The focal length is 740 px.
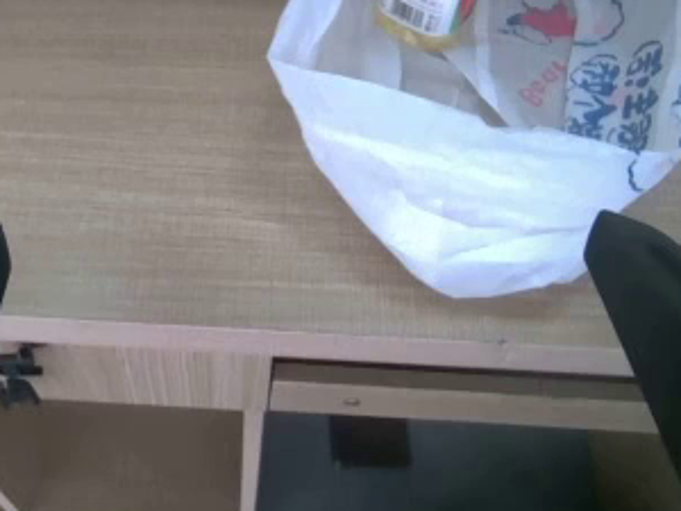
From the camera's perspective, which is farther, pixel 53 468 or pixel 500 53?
pixel 53 468

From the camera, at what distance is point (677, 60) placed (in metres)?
0.453

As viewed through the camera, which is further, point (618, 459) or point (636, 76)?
point (618, 459)

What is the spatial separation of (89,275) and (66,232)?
3.3cm

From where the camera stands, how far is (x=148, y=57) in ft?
1.618

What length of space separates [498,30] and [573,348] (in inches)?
9.44

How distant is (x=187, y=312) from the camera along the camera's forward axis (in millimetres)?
386

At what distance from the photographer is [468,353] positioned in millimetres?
409

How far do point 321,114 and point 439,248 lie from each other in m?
0.091

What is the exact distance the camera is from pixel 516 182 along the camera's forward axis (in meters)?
0.381

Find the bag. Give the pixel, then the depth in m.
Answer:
(520, 103), 0.499 m

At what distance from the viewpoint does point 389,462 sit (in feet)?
3.540

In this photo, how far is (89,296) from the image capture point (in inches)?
15.08

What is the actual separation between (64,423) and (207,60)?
60.3 cm

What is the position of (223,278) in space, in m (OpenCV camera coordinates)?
(-0.064, 0.013, 0.401)

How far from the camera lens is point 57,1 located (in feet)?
1.696

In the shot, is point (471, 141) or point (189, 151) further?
point (189, 151)

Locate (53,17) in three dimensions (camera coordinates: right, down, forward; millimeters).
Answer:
(-203, -169, 505)
